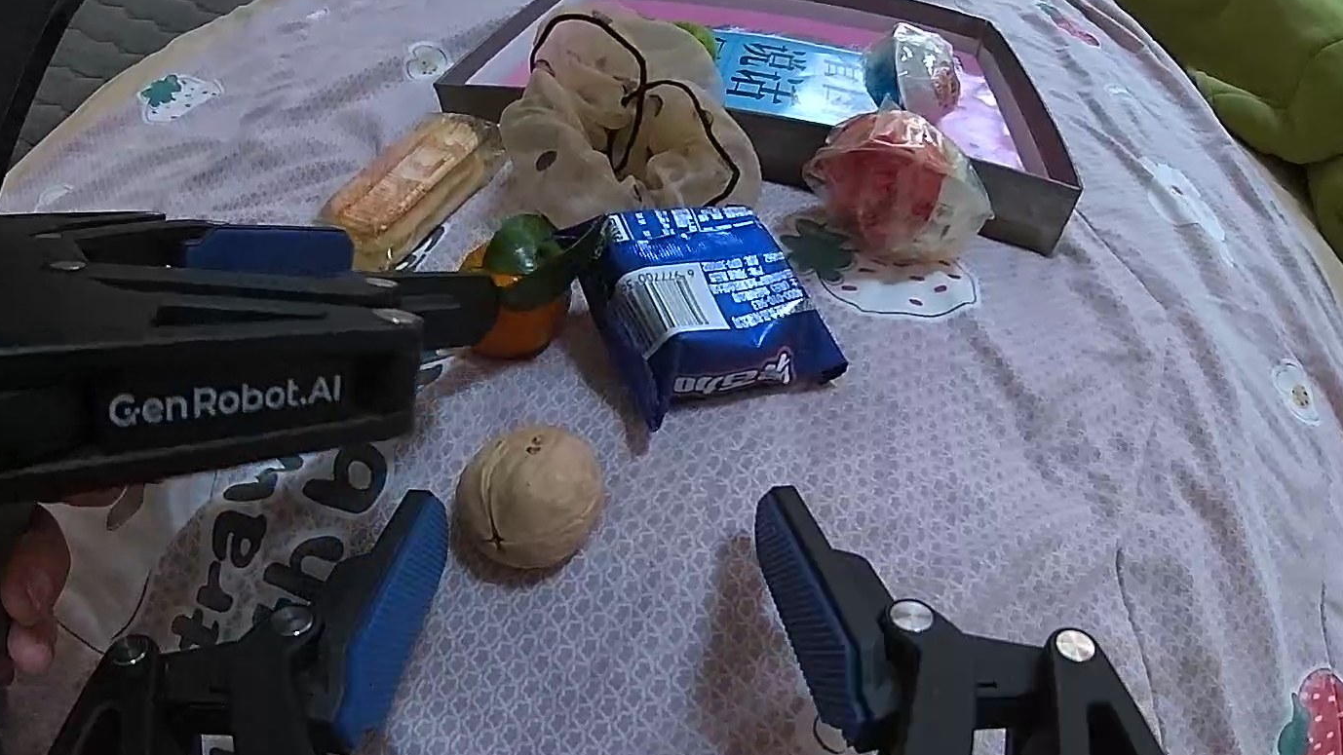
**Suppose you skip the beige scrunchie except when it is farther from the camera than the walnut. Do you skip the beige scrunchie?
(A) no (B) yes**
(A) no

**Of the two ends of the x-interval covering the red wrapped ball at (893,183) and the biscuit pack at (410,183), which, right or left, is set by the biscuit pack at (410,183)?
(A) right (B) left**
(B) left

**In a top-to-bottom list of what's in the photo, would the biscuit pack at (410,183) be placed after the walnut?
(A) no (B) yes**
(A) no

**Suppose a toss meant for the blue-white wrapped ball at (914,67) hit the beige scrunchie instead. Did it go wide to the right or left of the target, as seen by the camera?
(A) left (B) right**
(A) left

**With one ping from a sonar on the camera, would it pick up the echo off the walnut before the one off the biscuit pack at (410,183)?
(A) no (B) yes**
(B) yes

